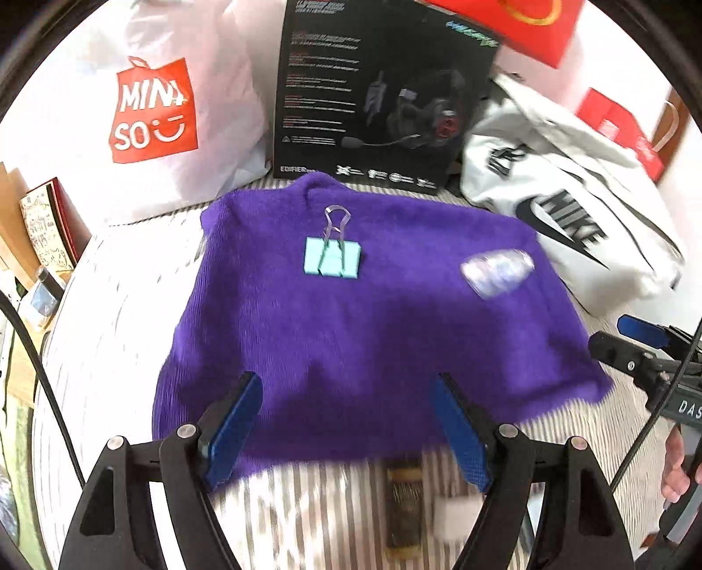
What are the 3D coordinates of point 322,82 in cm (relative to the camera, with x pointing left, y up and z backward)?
(2.6, 19.4, -20.4)

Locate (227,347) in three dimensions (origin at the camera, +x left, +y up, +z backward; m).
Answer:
(0.080, -0.039, -0.158)

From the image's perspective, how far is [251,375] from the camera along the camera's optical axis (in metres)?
0.099

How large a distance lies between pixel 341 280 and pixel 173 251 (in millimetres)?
160

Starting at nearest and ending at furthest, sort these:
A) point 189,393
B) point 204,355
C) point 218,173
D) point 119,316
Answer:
1. point 189,393
2. point 204,355
3. point 119,316
4. point 218,173

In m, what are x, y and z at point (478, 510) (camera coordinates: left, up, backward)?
(-0.090, -0.155, -0.124)

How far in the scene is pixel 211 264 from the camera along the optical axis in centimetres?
17.0

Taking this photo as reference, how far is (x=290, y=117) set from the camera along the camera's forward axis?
0.232m

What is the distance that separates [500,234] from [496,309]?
96 millimetres

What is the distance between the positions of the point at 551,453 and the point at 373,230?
223 millimetres

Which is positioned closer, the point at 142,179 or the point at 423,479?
the point at 423,479

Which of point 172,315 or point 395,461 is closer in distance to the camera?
point 395,461

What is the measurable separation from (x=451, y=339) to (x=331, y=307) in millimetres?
97

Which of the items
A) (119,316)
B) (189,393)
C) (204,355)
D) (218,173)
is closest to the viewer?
(189,393)

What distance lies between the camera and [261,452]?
0.431 feet

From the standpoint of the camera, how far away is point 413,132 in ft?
0.840

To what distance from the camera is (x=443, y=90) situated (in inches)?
8.38

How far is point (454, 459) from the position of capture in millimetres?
148

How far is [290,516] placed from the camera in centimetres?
11.3

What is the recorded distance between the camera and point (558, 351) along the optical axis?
0.674 ft

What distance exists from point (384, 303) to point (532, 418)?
161mm

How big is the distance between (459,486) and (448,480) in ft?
0.034

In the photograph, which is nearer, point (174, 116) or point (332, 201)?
point (174, 116)
